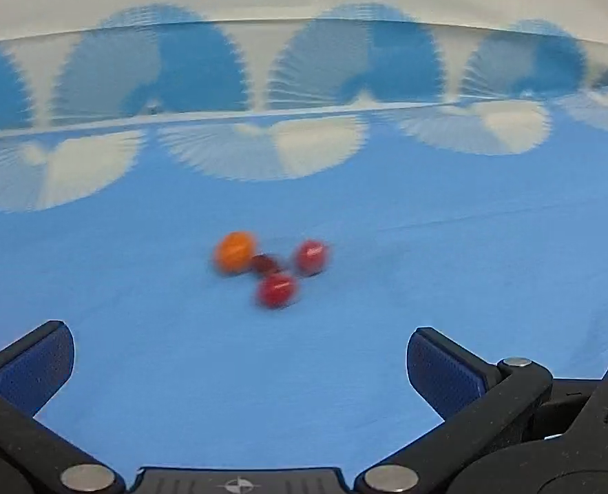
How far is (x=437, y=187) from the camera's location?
0.584m

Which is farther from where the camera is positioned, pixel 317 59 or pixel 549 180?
pixel 317 59

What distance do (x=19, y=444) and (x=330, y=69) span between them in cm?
70.9

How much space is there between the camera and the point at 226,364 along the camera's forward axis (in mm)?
394

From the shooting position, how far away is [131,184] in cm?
59.4

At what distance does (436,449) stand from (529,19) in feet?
2.771

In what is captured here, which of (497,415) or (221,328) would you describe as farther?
(221,328)

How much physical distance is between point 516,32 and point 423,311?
551 mm

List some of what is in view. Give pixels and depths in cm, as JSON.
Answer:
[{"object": "small orange fruit", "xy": [233, 250], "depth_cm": 46.9}, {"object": "fan-patterned backrest", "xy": [246, 20], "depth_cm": 64.9}]

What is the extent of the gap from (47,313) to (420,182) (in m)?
0.427

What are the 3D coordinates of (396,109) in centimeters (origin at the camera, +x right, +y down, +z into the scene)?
(14.0, -20.0, 73.6)

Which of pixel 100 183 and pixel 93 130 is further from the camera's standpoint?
pixel 93 130

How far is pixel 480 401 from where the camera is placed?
8.1 centimetres

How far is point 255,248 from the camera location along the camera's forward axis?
50.5 centimetres

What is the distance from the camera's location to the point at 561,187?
22.85 inches

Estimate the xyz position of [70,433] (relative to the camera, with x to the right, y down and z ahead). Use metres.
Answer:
(-0.166, 0.140, 0.332)

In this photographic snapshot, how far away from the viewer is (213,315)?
434 mm

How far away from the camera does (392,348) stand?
1.333 ft
